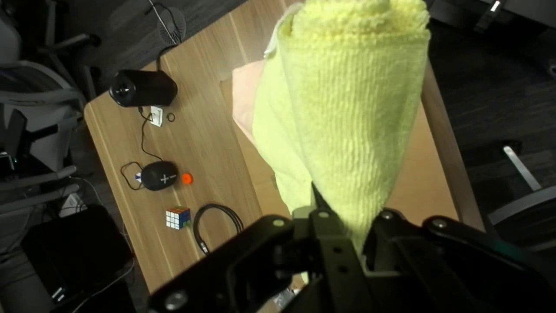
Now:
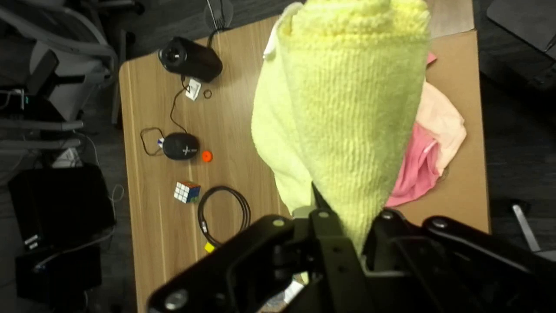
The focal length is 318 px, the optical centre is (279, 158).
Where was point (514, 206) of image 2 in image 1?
[505, 147]
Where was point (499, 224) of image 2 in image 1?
[496, 168]
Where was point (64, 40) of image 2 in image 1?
[27, 96]
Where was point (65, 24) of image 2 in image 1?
[25, 79]
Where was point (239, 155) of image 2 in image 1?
[216, 170]
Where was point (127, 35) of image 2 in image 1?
[91, 71]
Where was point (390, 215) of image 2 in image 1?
on the gripper
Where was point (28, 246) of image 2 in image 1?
[56, 299]
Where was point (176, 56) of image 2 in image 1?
[126, 90]
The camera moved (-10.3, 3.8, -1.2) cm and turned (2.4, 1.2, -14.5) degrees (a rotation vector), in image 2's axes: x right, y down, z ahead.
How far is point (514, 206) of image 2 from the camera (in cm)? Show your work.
In image 1: (505, 147)
Lens distortion: small
Corrected for the turn = (505, 147) rotated by (-2.4, -1.2, 14.5) degrees = (490, 216)
Shift in x = 490 − 514 = -24 px
Pixels from centre = 490 − 279 = 211 px
Depth = (focal length × move right − pixels from centre × move ahead) / shift = (318 × (-10.3) − 211 × (-1.2)) / (-24) = (-3275.4 − (-253.2)) / (-24) = -3022.2 / (-24) = 125.9 cm
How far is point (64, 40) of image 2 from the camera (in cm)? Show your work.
In image 1: (27, 96)
Lens distortion: small
Corrected for the turn = (27, 96) rotated by (-2.4, -1.2, 14.5) degrees = (41, 47)
Shift in x = 41 − 64 = -23 px
Pixels from centre = 41 − 279 = -238 px
Depth = (focal length × move right − pixels from centre × move ahead) / shift = (318 × (-10.3) − (-238) × (-1.2)) / (-23) = (-3275.4 − 285.6) / (-23) = -3561 / (-23) = 154.8 cm
